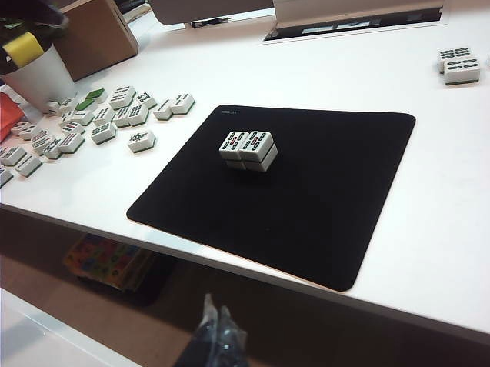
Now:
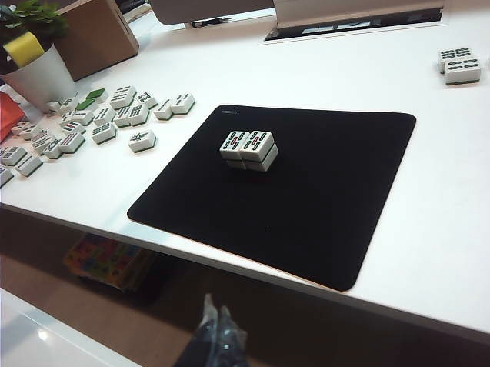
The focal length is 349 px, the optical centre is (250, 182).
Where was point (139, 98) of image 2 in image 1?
[139, 98]
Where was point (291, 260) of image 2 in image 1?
[291, 260]
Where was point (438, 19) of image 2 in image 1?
[438, 19]
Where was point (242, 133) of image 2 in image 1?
[242, 133]
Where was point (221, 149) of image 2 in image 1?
[221, 149]
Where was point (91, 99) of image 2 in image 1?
[91, 99]
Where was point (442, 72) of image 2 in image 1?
[442, 72]
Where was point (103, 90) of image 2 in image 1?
[103, 90]
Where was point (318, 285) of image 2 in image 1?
[317, 286]
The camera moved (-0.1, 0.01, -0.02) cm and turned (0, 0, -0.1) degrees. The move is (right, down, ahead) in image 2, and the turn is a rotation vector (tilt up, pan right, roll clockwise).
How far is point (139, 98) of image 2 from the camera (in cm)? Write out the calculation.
Same point in image 1: (139, 98)
Lens distortion: small
Without the rotation = (139, 98) rotated by (0, 0, 0.1) degrees = (139, 98)
Shift in x = 139 - 139 = 0 px, too small to triangulate
Depth ≈ 78.9 cm
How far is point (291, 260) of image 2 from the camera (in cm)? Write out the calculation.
Same point in image 1: (291, 260)
Lens distortion: small
Without the rotation = (291, 260) rotated by (0, 0, 0.1) degrees = (291, 260)
Shift in x = 291 - 291 = 0 px, too small to triangulate
Depth ≈ 39.7 cm
